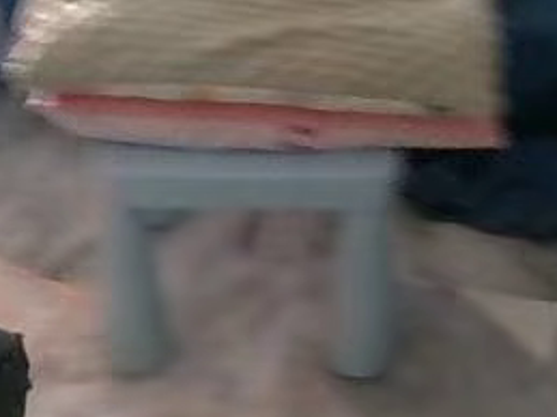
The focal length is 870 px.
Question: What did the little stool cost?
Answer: Can't tell from a photo.

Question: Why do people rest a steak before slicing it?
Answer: Resting helps the meat hold on to its juices when it's cut.

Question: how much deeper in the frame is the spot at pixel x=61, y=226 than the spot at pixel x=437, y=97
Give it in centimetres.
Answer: Approximately 35.6 centimetres.

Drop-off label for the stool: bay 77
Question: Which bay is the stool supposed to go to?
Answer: The stool goes to bay 77.

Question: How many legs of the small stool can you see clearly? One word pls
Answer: Two

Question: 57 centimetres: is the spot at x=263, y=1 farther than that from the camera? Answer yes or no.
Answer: Yes.

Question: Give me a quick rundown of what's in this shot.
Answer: A small grey-blue stool or table stands on a rumpled, brownish-pink surface. A tan item with a red and pale edge rests on top of it, and there's something dark blue on the right. The whole image is pretty blurry.

